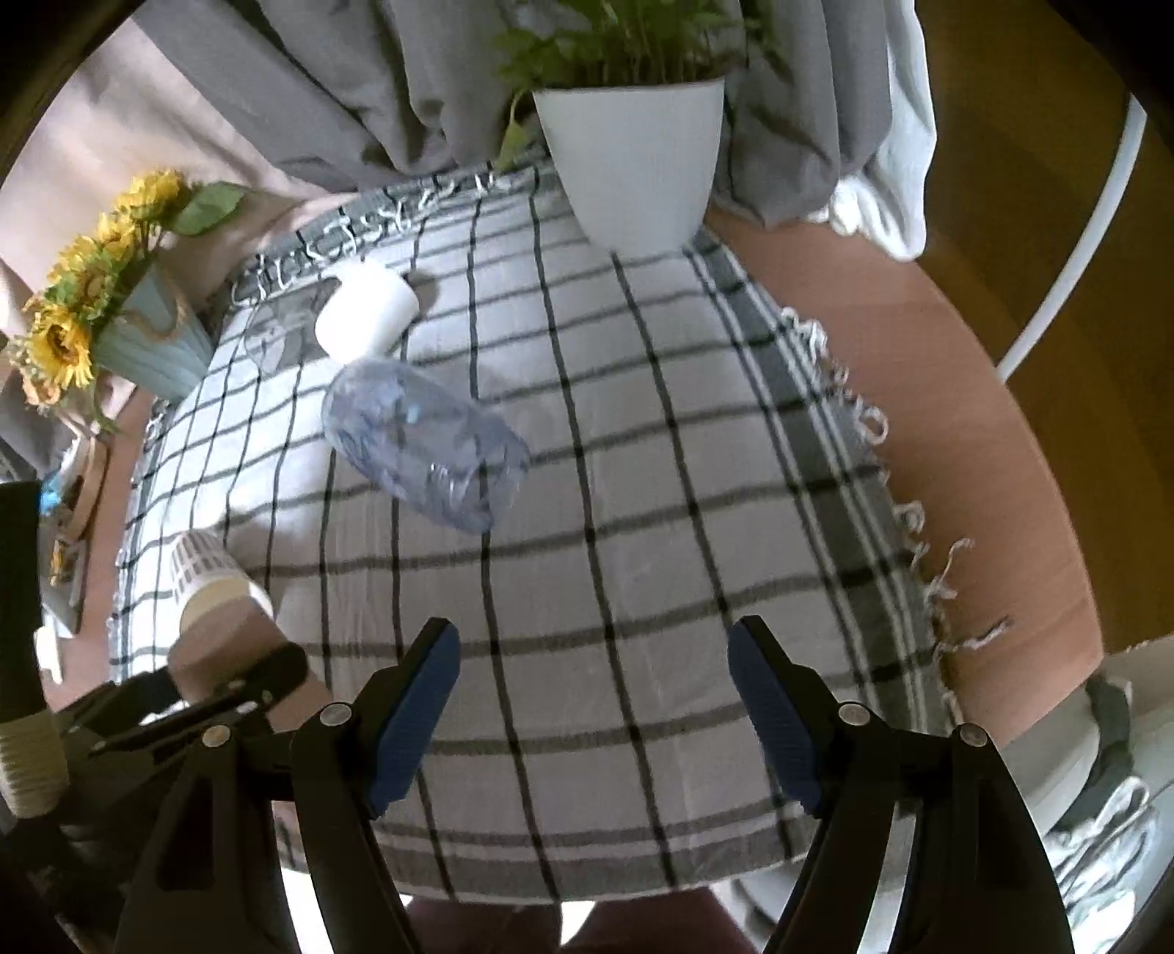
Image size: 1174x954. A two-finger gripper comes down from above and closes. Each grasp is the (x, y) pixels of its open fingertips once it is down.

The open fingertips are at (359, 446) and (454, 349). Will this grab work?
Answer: No

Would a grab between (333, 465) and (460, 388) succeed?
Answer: Yes

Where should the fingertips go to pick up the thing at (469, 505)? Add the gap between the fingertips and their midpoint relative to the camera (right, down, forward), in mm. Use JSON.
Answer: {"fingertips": [[365, 501], [460, 383]], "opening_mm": 86, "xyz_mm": [-100, -35, 234]}

